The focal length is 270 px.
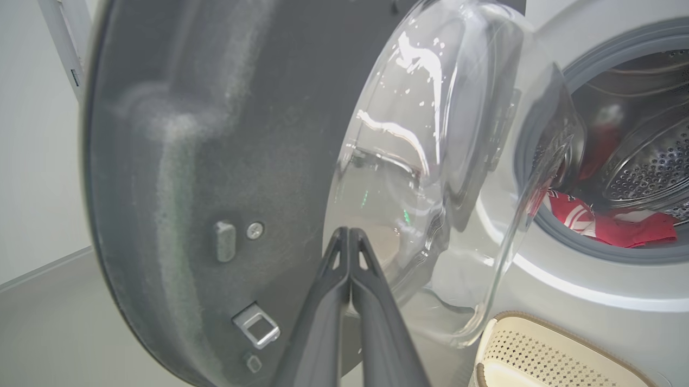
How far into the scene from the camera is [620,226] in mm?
379

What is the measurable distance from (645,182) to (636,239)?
84mm

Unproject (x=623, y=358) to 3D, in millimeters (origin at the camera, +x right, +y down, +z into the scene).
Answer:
(448, 265, 383)

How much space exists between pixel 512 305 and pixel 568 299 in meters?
0.086

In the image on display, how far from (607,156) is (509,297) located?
10.61 inches

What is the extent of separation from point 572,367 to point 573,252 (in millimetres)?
218

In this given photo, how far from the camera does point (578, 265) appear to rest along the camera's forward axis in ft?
1.253

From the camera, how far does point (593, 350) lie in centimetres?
39.6

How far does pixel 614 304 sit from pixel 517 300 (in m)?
0.130

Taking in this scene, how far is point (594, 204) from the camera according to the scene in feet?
1.321

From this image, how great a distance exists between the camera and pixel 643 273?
13.31 inches

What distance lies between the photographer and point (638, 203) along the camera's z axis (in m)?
0.368

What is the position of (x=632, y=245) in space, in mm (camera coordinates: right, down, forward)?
(421, 75, 361)

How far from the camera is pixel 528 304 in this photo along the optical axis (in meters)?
0.440

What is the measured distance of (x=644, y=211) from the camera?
1.202ft

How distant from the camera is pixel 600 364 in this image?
0.393 meters

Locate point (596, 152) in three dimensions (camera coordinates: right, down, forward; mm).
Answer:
(371, -61, 377)

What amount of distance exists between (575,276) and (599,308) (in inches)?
2.47
